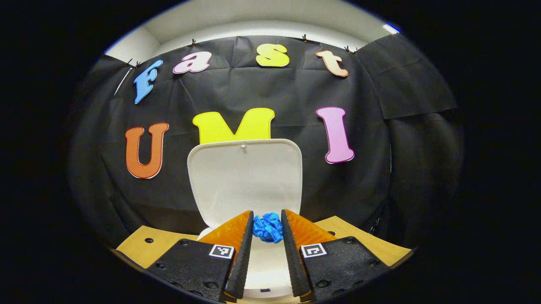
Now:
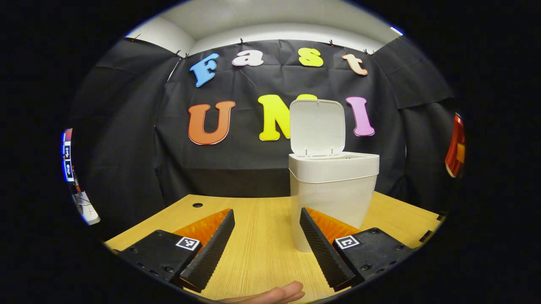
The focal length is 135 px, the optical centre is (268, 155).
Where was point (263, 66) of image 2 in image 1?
[208, 71]
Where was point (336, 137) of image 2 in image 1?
[281, 205]
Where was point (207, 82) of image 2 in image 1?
[144, 98]
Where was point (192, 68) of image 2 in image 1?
[135, 80]
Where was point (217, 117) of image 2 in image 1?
[150, 144]
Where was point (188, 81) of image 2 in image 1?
[130, 97]
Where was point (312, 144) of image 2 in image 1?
hidden
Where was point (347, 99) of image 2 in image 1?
[318, 112]
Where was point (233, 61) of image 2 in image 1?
[174, 68]
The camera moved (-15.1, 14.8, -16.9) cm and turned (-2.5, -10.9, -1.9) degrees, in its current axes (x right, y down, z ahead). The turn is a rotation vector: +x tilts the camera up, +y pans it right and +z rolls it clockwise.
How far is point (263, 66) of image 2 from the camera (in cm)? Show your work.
Match in image 1: (208, 71)
Lens distortion: too large to triangulate
Estimated depth ≈ 67.7 cm
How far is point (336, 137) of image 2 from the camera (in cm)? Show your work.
Match in image 1: (281, 205)
Lens distortion: too large to triangulate
Estimated depth ≈ 37.6 cm
